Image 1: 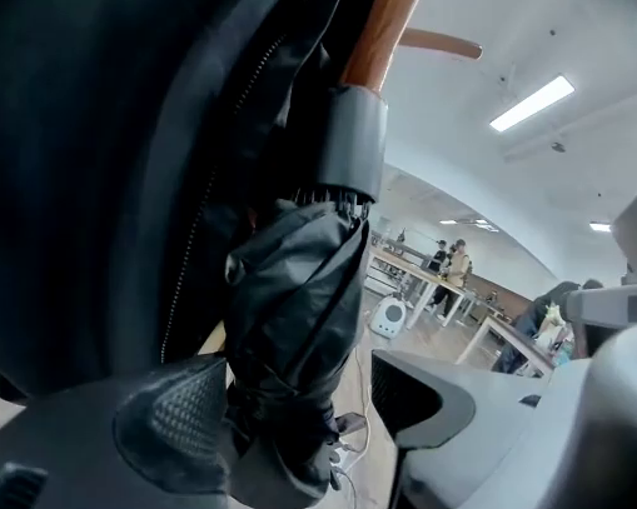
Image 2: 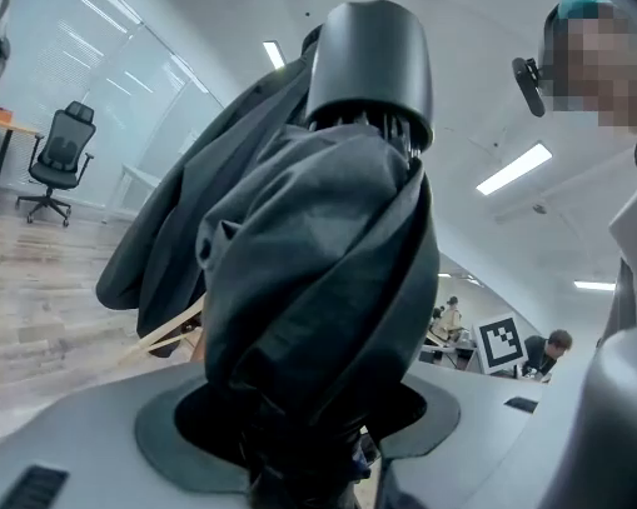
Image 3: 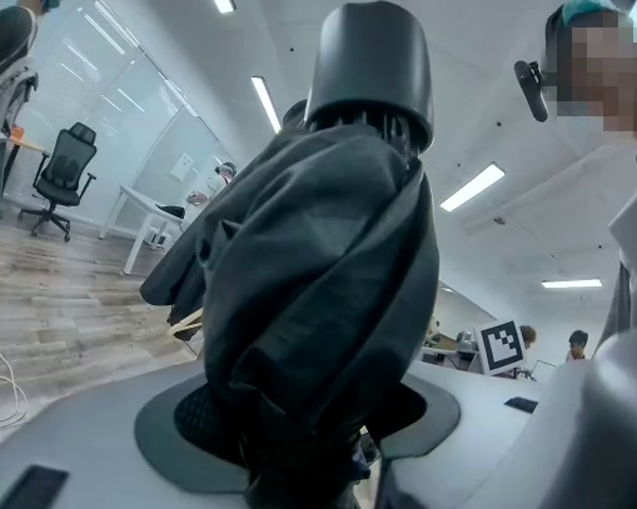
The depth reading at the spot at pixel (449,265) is 365 cm.
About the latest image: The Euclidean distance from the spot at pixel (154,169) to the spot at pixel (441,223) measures 556 cm.
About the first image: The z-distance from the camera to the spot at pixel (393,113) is 277 cm.
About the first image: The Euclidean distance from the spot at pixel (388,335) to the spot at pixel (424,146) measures 301 cm.
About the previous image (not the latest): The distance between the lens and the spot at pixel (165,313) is 33 cm.
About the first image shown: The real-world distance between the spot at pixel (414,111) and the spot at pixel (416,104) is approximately 14 cm.
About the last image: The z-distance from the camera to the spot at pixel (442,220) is 374 cm.
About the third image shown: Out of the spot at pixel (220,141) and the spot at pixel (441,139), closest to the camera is the spot at pixel (441,139).
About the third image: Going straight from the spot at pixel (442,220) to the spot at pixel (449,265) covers 96 cm.
